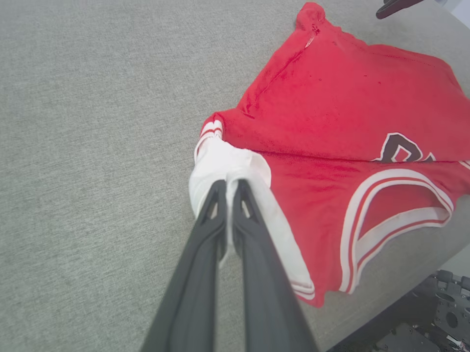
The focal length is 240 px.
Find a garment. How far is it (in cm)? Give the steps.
Pixel: (362, 123)
Edges: (280, 47), (421, 227)
Size in the image = √((421 - 280)² + (227 - 47)²) = 229 px
Physical size ≈ 25.1 cm
Depth = focal length × physical size / size in the image = 240 × 25.1 / 229 = 26.3 cm
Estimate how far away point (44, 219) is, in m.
0.172
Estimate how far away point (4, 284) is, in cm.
15.2
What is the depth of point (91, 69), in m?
0.239
